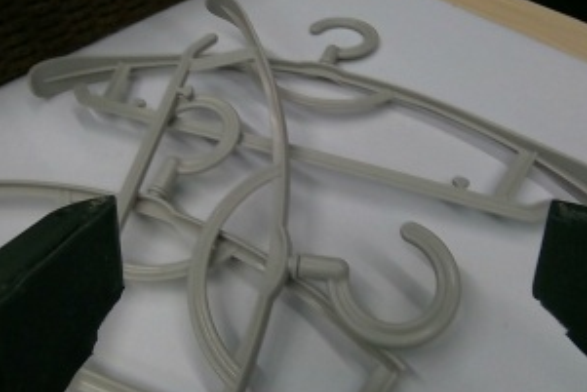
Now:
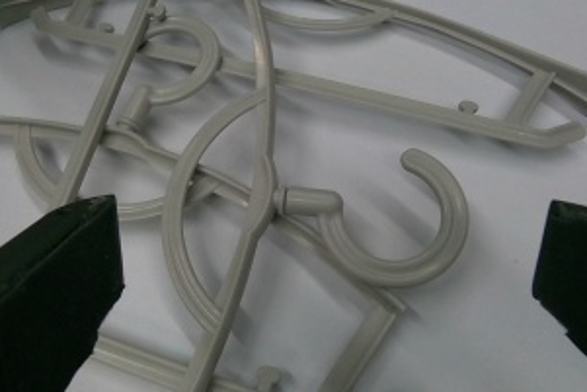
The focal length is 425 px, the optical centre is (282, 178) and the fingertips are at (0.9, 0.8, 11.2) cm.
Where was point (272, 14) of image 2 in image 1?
[287, 94]
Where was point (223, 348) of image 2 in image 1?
out of view
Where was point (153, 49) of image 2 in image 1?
[181, 124]
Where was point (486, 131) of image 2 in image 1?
[477, 205]
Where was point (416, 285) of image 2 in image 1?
[415, 346]
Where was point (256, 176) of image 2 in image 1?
[272, 243]
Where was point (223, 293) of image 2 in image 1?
[242, 350]
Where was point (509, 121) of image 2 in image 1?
[497, 196]
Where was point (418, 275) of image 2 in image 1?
[416, 337]
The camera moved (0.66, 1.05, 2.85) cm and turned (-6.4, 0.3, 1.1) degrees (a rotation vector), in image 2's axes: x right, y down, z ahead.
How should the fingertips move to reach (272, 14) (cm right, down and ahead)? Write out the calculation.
Match in image 1: (287, 94)
Lens distortion: small
Corrected for the turn = (287, 94) rotated by (6.4, -0.3, -1.1) degrees = (283, 43)
Disparity in y = 43 - 14 = 29 px
Pixels from centre = 43 - 178 = -135 px
Depth = (focal length * move down - pixels from centre * move ahead) / disparity = (425 * 1.05 - (-135) * 2.85) / 29 = (446.25 - (-384.75)) / 29 = 831 / 29 = 28.7 cm
Right of the camera = (x - centre x) * depth / focal length = (272 - 282) * 28.7 / 425 = -0.7 cm
Down from the camera = (y - centre y) * depth / focal length = (14 - 178) * 28.7 / 425 = -11.1 cm
Offset = (right, down, depth) - fingertips = (-0.7, -11.1, 28.7) - (0.9, 0.8, 11.2) = (-1.6, -11.9, 17.5) cm
Between the fingers? no
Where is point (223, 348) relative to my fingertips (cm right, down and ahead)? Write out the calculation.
Match in image 1: out of view, so can't triangulate
Depth by eye ≈ 17.2 cm
Right of the camera = (x - centre x) * depth / focal length = (223 - 282) * 17.2 / 425 = -2.4 cm
Down from the camera = (y - centre y) * depth / focal length = (348 - 178) * 17.2 / 425 = 6.9 cm
Offset = (right, down, depth) - fingertips = (-2.4, 6.9, 17.2) - (0.9, 0.8, 11.2) = (-3.3, 6.1, 6.0) cm
Between the fingers? no
